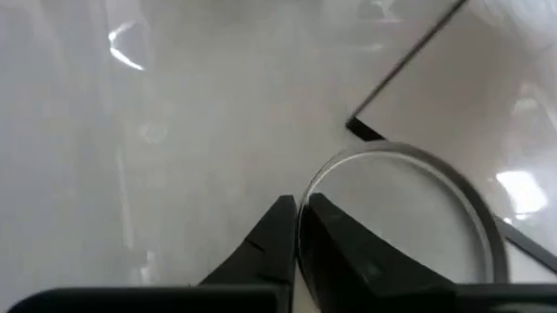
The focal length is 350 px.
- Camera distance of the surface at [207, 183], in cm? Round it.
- 18 cm
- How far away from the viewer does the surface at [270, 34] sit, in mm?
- 217 mm
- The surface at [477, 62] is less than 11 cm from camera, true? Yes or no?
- no
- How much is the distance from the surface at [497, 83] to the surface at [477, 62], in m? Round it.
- 0.02 m
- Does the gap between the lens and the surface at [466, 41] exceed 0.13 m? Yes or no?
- yes
